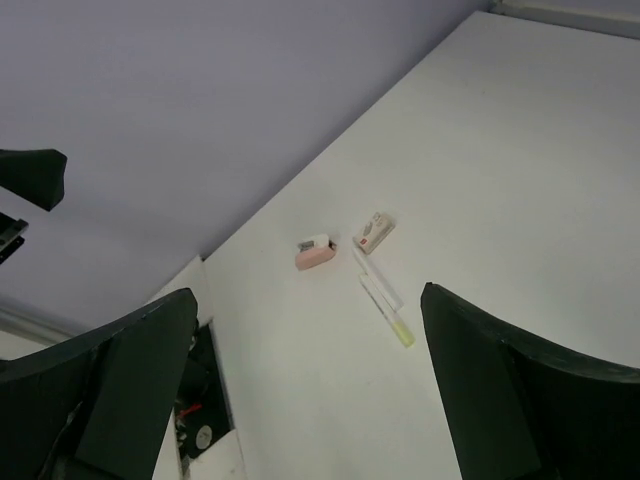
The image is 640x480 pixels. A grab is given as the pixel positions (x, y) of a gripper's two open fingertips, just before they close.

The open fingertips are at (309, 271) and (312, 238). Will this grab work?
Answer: Yes

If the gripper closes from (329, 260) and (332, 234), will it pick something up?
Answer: Yes

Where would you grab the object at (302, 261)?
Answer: [[315, 275], [322, 230]]

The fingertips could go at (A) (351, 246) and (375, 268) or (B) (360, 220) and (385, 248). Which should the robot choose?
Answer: B

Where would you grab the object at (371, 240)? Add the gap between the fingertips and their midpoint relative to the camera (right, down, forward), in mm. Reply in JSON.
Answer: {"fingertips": [[361, 223], [387, 241]], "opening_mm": 63, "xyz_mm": [72, -16, 552]}

